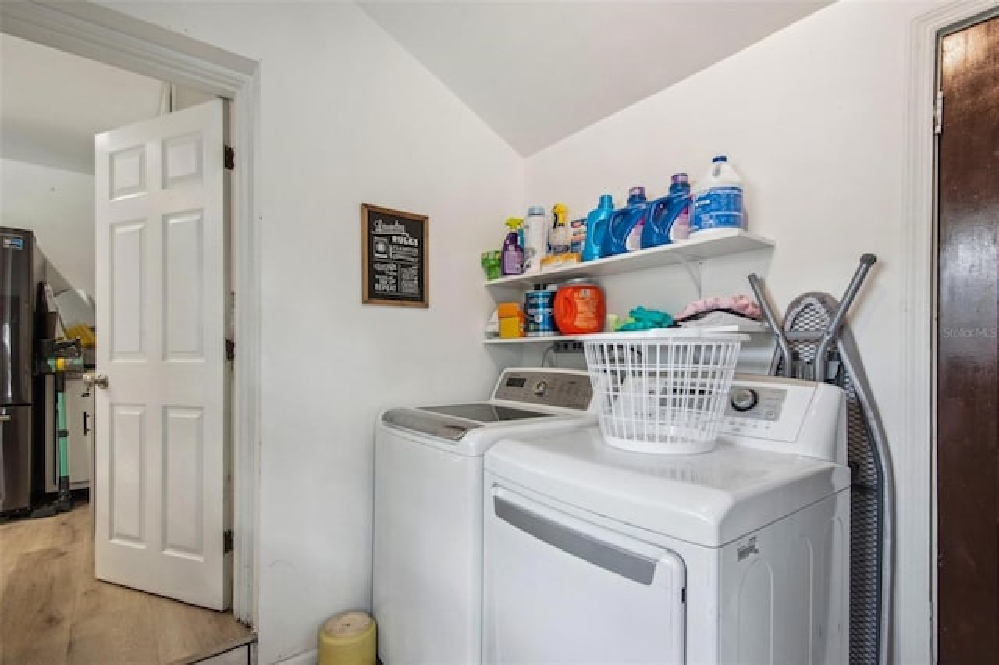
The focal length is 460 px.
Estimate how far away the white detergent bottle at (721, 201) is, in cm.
143.6
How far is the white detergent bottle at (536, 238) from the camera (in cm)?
210.4
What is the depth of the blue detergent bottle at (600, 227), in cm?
182.3
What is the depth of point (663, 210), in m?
1.597
